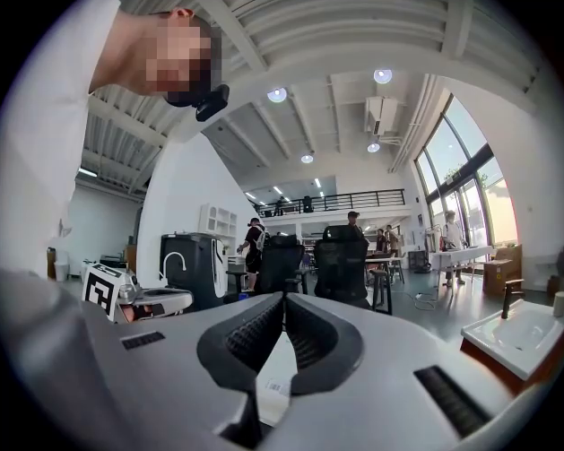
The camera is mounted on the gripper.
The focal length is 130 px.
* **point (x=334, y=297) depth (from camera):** 4 feet
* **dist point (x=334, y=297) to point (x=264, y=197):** 27 feet
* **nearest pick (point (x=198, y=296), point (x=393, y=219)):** Point (x=198, y=296)
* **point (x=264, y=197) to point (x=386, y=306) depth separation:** 24 feet
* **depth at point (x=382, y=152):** 18 feet
